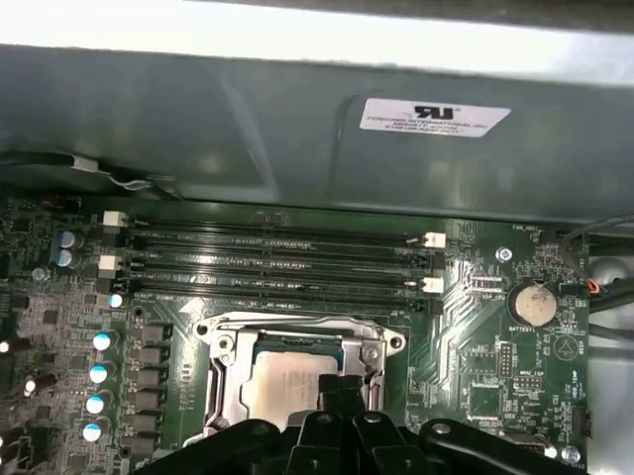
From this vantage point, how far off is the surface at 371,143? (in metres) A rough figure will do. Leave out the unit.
0.11
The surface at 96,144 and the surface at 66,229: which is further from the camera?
surface at 66,229
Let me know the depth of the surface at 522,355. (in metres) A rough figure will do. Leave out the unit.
0.19
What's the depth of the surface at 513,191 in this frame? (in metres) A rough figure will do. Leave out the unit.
0.15
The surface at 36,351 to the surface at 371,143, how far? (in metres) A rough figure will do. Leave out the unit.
0.19
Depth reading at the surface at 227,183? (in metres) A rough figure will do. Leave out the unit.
0.17
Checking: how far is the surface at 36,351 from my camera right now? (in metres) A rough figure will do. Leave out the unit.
0.19
